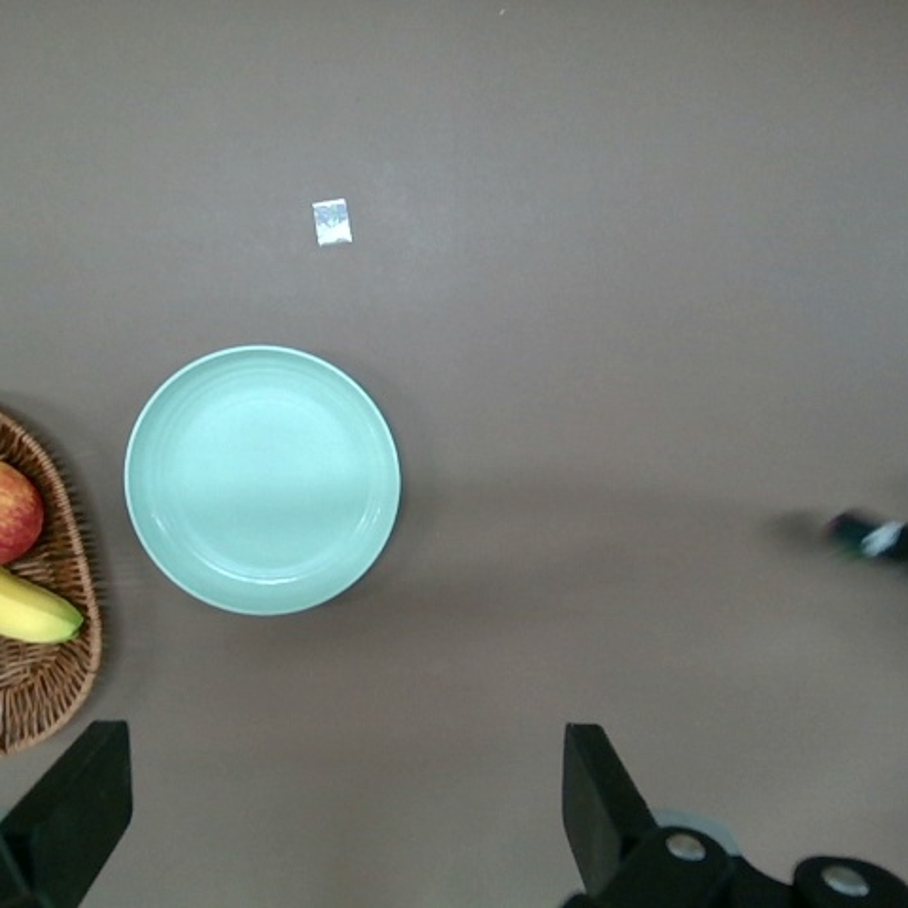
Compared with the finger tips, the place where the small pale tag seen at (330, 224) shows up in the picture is higher.
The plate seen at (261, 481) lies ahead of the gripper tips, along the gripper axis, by 0.38 metres.
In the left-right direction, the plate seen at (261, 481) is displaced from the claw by 0.09 metres to the left.
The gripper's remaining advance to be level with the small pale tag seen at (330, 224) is 0.37 metres.
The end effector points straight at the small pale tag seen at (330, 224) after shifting 0.04 metres to the left and 0.20 metres up.
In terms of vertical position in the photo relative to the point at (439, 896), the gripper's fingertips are further up.
